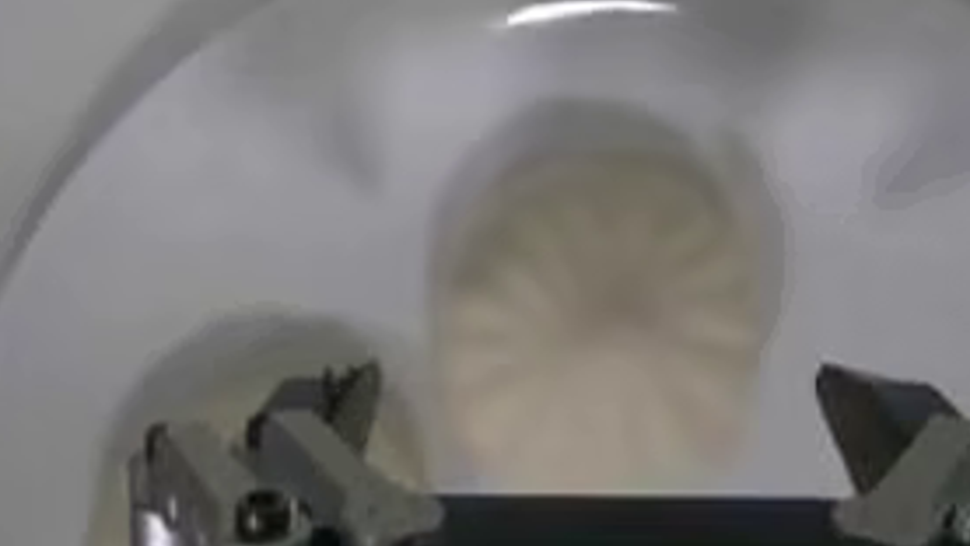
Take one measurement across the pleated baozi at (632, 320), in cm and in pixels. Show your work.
Actual span ≈ 8.3 cm
Opposite edges: (435, 320), (768, 320)
Span in pixels = 768 − 435 = 333 px
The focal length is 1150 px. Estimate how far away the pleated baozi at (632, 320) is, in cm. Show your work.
Depth = focal length × actual span ÷ span in pixels = 1150 × 8.3 ÷ 333 = 28.7 cm
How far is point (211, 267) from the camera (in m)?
0.280
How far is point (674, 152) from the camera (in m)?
0.288
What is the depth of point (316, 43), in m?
0.275
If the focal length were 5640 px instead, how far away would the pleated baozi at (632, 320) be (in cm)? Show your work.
Depth = focal length × actual span ÷ span in pixels = 5640 × 8.3 ÷ 333 = 140.6 cm
